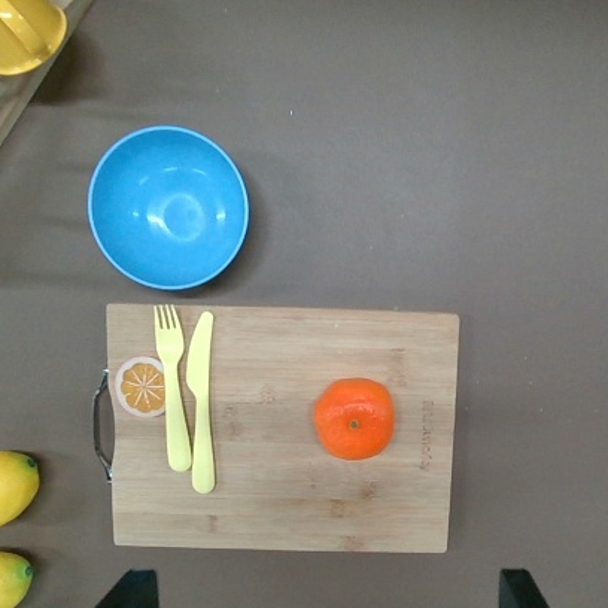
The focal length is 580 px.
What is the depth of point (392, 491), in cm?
56.2
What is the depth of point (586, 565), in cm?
58.9
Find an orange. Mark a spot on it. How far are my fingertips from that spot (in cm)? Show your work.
Where the fingertips would meet: pixel (330, 582), depth ≈ 16.4 cm
Orange: pixel (353, 416), depth ≈ 49.5 cm
Ahead = object depth - fingertip depth = 49.5 - 16.4 = 33.1 cm
Right of the fingertips ≈ -0.1 cm
Down from the fingertips ≈ -1.7 cm
Total distance = √(ahead² + right² + down²) = √(33.1² + (-0.1)² + (-1.7)²) = 33.1 cm
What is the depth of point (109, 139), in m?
0.524
